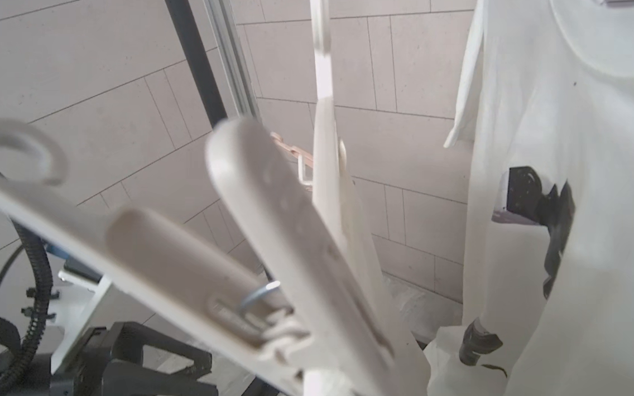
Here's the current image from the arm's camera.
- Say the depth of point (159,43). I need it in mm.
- 673 mm
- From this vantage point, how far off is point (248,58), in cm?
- 75.9 cm
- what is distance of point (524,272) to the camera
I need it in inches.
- 11.5 in
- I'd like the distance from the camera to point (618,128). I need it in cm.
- 15.0 cm
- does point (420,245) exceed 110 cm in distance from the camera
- No
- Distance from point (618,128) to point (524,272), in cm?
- 17.1 cm
